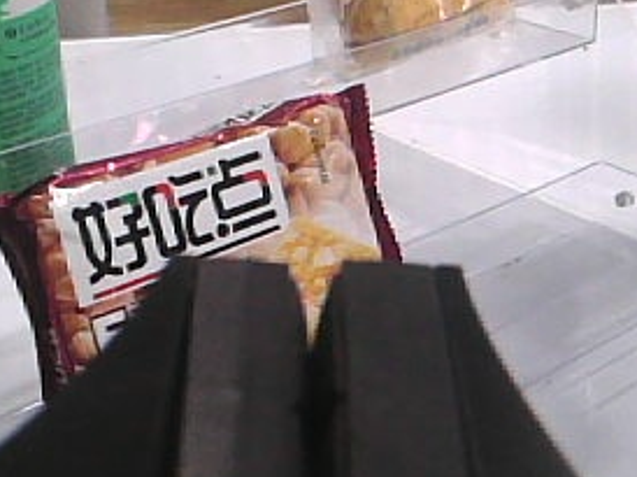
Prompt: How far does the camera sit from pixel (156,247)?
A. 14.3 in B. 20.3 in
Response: A

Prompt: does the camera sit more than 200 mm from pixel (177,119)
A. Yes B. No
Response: A

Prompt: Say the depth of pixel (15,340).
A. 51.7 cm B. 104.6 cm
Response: A

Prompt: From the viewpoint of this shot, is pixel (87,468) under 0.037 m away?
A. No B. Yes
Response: A

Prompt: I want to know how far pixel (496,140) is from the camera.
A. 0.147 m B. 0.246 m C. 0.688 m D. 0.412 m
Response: C

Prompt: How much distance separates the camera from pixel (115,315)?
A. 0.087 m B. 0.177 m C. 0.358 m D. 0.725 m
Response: C

